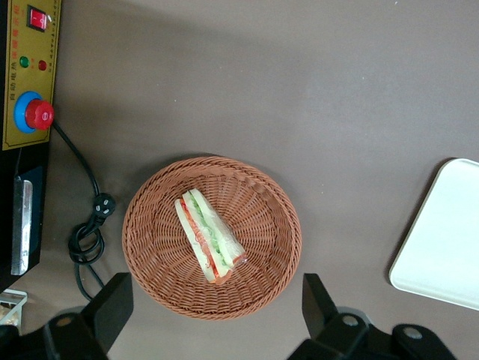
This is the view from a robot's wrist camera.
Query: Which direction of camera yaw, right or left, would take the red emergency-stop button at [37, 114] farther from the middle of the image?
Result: Right
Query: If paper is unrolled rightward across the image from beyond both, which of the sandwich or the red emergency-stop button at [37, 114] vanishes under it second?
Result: The sandwich
